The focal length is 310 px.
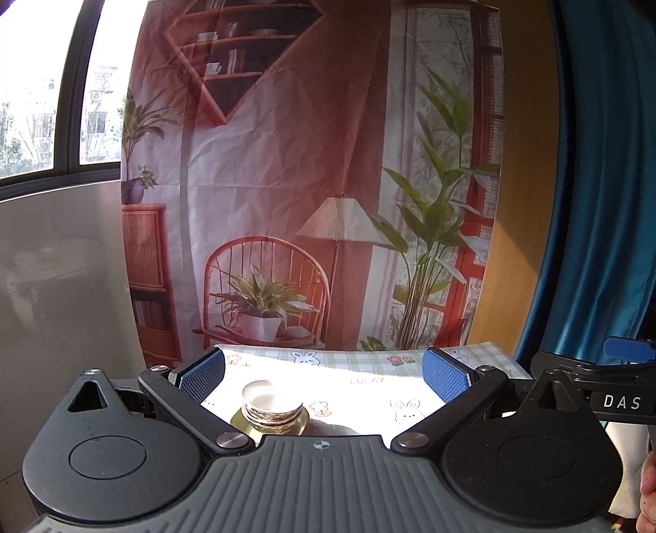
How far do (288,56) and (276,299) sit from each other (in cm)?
68.5

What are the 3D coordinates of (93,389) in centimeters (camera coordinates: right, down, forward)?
(-7.7, 3.9, 7.7)

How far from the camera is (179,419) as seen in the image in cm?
6.7

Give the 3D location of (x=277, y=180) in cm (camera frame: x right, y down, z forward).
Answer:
(-11.8, -24.8, 77.2)

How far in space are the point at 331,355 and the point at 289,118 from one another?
642mm

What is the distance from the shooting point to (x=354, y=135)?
729mm

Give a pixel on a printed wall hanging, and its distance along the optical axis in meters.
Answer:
[312,164], 0.757 meters

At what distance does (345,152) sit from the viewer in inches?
29.30

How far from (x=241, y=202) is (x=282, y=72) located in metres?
0.378

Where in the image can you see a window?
(45, 82)

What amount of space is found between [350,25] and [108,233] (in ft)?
3.438

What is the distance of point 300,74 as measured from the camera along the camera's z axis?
2.229 ft

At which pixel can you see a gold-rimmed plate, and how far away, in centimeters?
[246,422], 51.8 centimeters

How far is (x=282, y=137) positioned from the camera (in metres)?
0.737

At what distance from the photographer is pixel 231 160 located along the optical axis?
0.759m

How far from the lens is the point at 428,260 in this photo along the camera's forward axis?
2.774 ft

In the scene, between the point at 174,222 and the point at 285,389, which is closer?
the point at 285,389

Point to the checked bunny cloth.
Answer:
(361,386)

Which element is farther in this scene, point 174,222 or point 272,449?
point 174,222

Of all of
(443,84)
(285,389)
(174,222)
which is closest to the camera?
(285,389)

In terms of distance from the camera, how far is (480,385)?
0.083 metres
